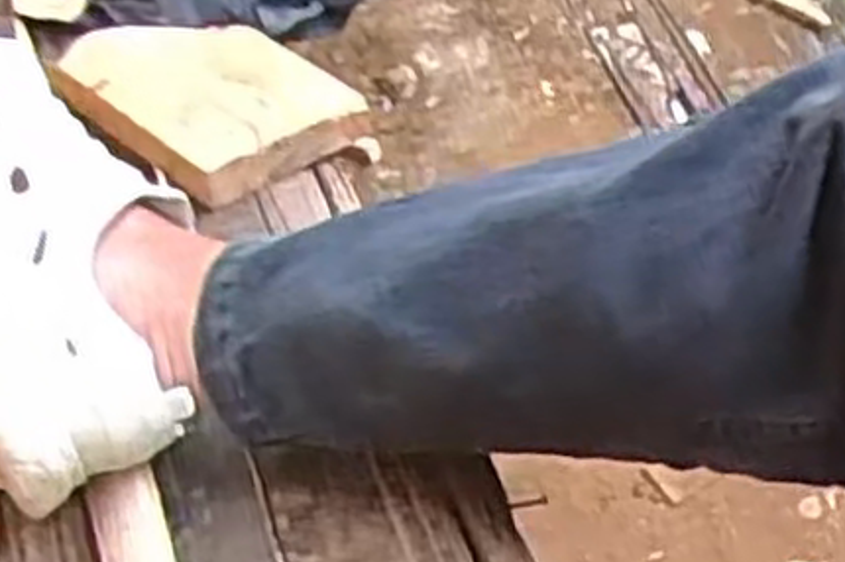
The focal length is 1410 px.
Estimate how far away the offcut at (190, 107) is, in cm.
89.4
